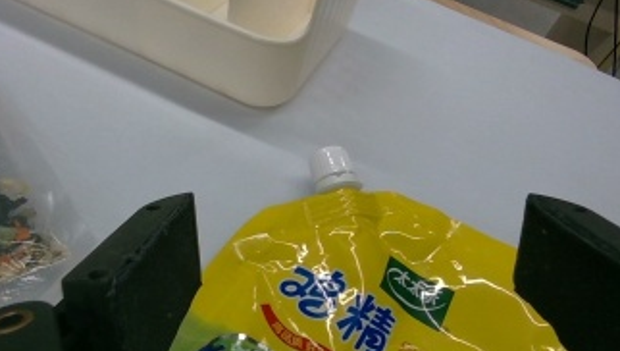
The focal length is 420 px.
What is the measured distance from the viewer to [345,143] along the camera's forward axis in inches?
9.16

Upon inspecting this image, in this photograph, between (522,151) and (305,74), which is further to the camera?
(522,151)

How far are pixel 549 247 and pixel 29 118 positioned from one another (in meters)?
0.217

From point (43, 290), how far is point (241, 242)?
0.234 feet

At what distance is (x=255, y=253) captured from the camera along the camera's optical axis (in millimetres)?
164

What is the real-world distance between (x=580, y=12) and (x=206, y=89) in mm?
1360

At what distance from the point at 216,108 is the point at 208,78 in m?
0.017

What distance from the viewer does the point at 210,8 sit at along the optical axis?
278 mm

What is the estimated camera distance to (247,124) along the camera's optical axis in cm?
22.6

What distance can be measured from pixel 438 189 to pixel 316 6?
0.369 feet

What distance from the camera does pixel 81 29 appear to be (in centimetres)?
24.1

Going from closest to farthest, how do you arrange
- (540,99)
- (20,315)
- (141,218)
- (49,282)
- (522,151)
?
(20,315)
(141,218)
(49,282)
(522,151)
(540,99)

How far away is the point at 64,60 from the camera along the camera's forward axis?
228mm

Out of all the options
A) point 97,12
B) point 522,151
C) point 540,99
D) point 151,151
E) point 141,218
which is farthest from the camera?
point 540,99

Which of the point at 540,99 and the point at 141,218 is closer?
the point at 141,218

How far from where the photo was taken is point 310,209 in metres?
0.180

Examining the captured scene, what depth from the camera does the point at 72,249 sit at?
16.1 cm

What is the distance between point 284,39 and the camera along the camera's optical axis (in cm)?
19.1

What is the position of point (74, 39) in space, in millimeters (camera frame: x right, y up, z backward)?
(-133, 77, -241)

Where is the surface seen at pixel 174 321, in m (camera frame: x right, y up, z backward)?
(-0.027, -0.029, -0.083)

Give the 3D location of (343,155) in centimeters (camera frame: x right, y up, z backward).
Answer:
(1.6, 0.9, -19.2)

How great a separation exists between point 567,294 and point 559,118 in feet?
0.859

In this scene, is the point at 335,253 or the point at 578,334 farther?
the point at 335,253
